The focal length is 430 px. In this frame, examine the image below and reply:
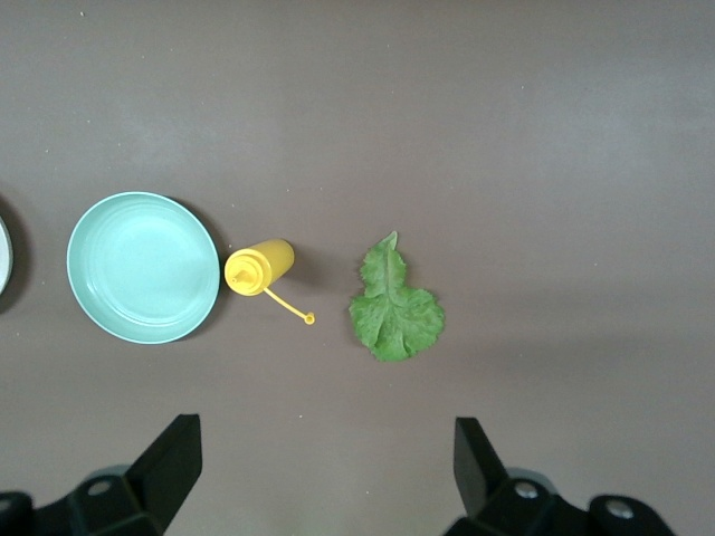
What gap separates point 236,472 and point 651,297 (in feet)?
2.035

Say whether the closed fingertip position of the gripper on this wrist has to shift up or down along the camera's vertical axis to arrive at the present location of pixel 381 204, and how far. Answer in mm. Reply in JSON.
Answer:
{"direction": "up", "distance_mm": 142}

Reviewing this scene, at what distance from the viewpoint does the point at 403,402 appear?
23.46 inches

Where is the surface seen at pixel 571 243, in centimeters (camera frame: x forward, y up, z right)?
(55.2, 3.3, 27.1)

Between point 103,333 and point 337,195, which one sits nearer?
point 337,195

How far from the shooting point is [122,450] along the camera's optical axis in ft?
2.037

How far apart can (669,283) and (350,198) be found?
0.428m

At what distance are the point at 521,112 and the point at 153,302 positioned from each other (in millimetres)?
531

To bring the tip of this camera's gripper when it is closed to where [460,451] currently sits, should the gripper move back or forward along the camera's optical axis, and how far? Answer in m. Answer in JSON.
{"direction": "back", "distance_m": 0.024}

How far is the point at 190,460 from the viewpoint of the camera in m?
0.142

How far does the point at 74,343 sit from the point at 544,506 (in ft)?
2.184

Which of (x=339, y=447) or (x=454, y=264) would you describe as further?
(x=339, y=447)

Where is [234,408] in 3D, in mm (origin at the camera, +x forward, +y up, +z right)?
(605, -194, -177)

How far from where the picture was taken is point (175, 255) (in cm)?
56.3

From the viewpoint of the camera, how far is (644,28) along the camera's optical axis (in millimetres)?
508

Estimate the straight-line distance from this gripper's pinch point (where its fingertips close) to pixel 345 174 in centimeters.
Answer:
42.3

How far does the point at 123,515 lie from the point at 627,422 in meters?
0.668

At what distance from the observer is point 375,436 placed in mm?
606

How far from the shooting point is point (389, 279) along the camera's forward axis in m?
0.553

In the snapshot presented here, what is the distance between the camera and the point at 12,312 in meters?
0.590

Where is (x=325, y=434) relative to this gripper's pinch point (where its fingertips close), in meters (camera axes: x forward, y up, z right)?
(0.444, -0.173, -0.038)

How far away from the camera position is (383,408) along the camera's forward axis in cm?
59.8

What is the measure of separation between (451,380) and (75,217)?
0.547 meters

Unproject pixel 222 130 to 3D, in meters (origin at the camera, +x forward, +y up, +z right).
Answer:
(0.541, 0.176, -0.173)

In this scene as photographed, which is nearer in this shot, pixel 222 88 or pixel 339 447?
pixel 222 88
